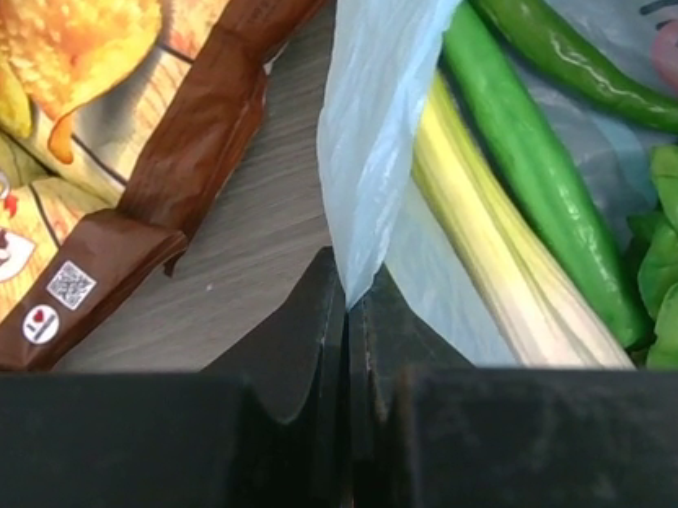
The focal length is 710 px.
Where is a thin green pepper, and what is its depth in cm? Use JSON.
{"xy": [538, 171], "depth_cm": 32.4}
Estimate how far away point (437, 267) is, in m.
0.309
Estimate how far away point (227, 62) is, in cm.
30.3
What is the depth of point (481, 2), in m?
0.337
